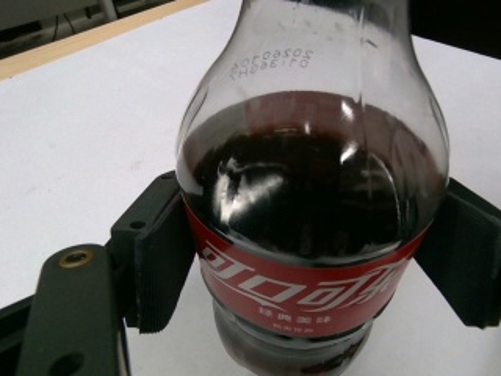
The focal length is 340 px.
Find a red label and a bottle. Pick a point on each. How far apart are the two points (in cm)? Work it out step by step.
Red label: at (301, 301), depth ≈ 7.6 cm
Bottle: at (312, 166), depth ≈ 6.9 cm
Offset across the image ≈ 3.0 cm
Depth offset = 7.6 - 6.9 = 0.7 cm
Total distance = sqrt(offset across the image^2 + depth offset^2) = sqrt(3.0^2 + 0.7^2) = 3.1 cm
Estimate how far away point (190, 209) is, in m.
0.081
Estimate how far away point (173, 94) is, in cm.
34.8
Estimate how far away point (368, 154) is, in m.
0.070
